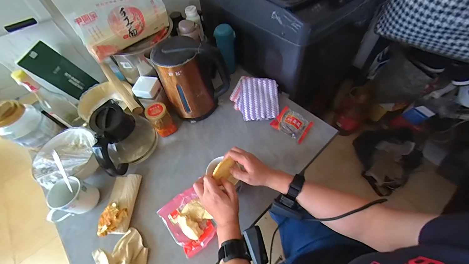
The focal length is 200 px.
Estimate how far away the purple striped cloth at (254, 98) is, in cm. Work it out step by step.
Endpoints: (229, 98), (278, 98)
Physical span ≈ 17.0 cm
Apparent span = 278 − 229 = 49 px
Distance = focal length × physical span / apparent span = 200 × 17.0 / 49 = 69.4 cm
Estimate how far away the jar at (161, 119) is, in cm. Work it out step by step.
Endpoints: (151, 104), (168, 135)
Physical span ≈ 11.6 cm
Apparent span = √((168 − 151)² + (135 − 104)²) = 35 px
Distance = focal length × physical span / apparent span = 200 × 11.6 / 35 = 66.3 cm
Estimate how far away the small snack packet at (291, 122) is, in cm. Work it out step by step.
Endpoints: (277, 115), (306, 134)
Physical span ≈ 11.3 cm
Apparent span = √((306 − 277)² + (134 − 115)²) = 35 px
Distance = focal length × physical span / apparent span = 200 × 11.3 / 35 = 64.6 cm
